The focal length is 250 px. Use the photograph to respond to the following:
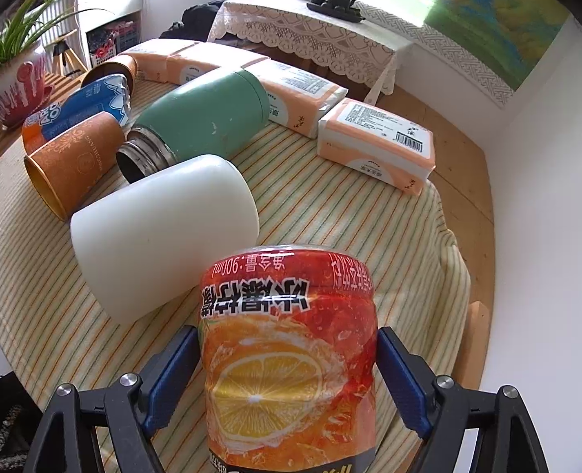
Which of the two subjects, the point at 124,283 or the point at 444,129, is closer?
the point at 124,283

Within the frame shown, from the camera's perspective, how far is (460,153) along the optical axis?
104.1 centimetres

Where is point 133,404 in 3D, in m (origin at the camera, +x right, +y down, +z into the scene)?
(-0.050, 0.052, 0.055)

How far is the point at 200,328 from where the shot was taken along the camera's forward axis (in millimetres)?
96

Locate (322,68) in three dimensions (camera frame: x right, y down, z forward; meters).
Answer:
(0.117, -0.624, 0.774)

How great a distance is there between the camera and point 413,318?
0.610ft

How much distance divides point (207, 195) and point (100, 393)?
0.329 ft

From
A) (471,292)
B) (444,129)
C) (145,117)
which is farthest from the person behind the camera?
(444,129)

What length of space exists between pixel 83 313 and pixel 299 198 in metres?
0.200

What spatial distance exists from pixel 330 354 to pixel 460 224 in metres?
0.905

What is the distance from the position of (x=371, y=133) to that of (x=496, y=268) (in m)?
0.873

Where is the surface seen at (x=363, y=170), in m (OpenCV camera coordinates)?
(0.072, -0.066, 0.238)

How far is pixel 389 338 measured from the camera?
0.097 meters

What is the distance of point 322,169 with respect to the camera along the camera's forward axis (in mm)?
241

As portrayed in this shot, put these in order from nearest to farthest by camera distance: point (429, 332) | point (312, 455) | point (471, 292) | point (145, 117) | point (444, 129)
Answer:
point (312, 455)
point (145, 117)
point (429, 332)
point (471, 292)
point (444, 129)

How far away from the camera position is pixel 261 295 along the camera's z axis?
84mm

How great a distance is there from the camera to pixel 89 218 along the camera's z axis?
9.5cm

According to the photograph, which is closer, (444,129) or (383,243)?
(383,243)

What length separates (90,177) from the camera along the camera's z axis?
0.153 metres

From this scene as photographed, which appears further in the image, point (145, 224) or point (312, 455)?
point (145, 224)

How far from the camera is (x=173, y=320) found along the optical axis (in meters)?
0.149

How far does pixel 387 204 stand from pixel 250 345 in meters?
0.198

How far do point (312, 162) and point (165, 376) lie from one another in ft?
0.728
